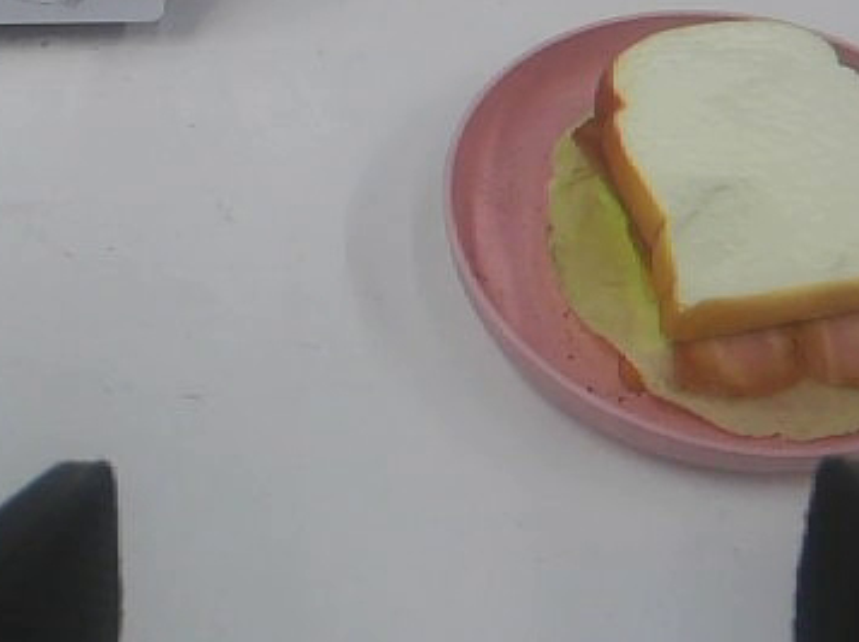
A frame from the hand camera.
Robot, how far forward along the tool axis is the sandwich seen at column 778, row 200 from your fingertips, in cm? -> about 28.2 centimetres
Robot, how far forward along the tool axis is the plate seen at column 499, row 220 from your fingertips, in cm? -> about 32.4 centimetres
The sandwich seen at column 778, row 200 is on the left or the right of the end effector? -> right
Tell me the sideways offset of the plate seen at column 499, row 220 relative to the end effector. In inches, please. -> 0.8 inches right
